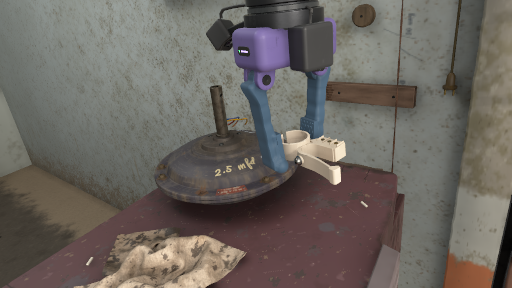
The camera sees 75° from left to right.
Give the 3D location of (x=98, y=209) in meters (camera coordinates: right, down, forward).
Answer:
(-1.014, 0.422, 2.147)

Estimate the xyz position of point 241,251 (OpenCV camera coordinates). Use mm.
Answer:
(-16, 116, 360)

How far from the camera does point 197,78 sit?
1.205 m

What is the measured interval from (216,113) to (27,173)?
301.0 cm

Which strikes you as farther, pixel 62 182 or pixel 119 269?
pixel 62 182

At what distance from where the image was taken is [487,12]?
0.565 meters

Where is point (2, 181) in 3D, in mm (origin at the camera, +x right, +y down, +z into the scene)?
(-2061, 305, 2711)

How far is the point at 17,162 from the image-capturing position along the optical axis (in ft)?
9.470

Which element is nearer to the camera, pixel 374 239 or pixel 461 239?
pixel 374 239

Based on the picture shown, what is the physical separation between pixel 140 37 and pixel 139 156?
2.050ft

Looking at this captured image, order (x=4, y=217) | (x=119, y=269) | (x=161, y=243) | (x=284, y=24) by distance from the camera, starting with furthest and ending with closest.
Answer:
1. (x=4, y=217)
2. (x=161, y=243)
3. (x=119, y=269)
4. (x=284, y=24)

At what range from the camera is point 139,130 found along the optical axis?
62.86 inches

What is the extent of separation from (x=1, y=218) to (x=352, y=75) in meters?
2.412

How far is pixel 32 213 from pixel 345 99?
7.323 ft

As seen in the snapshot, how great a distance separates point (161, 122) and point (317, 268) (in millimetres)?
1237

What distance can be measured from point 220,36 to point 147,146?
1364 mm

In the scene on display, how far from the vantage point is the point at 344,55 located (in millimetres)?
835

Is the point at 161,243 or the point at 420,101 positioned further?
the point at 420,101

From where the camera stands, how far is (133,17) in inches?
51.33

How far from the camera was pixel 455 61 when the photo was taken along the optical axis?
2.274ft

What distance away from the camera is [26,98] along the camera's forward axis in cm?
242.8

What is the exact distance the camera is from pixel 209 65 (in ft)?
3.749

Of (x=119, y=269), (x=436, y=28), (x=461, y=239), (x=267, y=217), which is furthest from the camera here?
(x=461, y=239)
